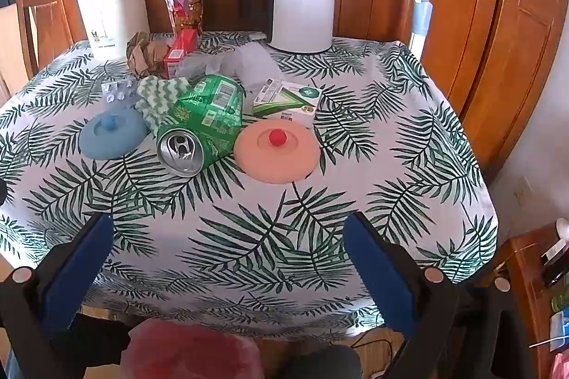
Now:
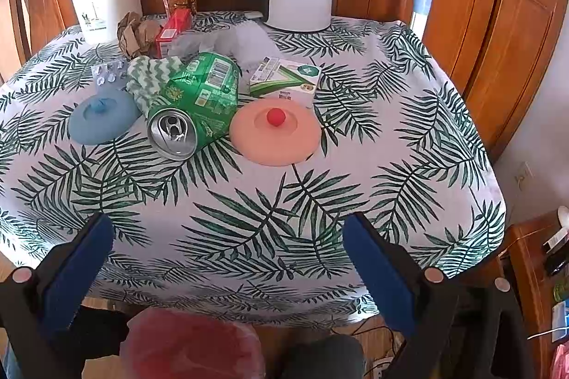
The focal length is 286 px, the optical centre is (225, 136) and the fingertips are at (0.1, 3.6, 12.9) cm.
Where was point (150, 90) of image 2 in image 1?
[159, 109]
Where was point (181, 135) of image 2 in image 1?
[189, 153]
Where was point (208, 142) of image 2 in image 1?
[213, 161]
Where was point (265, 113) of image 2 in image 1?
[267, 134]
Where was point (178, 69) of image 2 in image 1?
[185, 90]
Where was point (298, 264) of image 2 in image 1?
[297, 275]
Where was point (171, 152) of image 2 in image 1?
[179, 169]
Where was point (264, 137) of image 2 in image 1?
[266, 156]
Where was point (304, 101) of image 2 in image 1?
[305, 121]
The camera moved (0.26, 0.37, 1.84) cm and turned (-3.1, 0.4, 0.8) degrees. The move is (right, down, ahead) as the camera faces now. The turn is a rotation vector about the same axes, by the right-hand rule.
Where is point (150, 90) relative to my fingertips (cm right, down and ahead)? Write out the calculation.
Same point in image 1: (159, 109)
Lens distortion: small
Without the rotation = (159, 109) rotated by (3.1, -0.4, -0.8) degrees = (156, 94)
Shift in x = 156 - 150 = 6 px, too small to triangulate
Estimated depth ≈ 30.8 cm
Right of the camera ≈ -8.3 cm
Down from the camera ≈ -5.1 cm
Offset = (right, down, depth) - fingertips = (-8.3, -5.1, 30.8) - (0.1, 3.6, 12.9) = (-8.4, -8.7, 17.9) cm
Is that point where the fingertips would close? no
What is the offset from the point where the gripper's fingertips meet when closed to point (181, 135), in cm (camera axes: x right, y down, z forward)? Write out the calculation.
Same point in image 1: (189, 153)
Lens distortion: small
Without the rotation = (189, 153) rotated by (3.1, -0.4, -0.8) degrees = (187, 138)
Shift in x = 187 - 181 = 6 px, too small to triangulate
Estimated depth ≈ 26.2 cm
Right of the camera = (x - centre x) × depth / focal length = (181 - 225) × 26.2 / 286 = -4.0 cm
Down from the camera = (y - centre y) × depth / focal length = (135 - 136) × 26.2 / 286 = -0.1 cm
Offset = (right, down, depth) - fingertips = (-4.0, -0.1, 26.2) - (0.1, 3.6, 12.9) = (-4.1, -3.7, 13.3) cm
Is that point where the fingertips would close? no
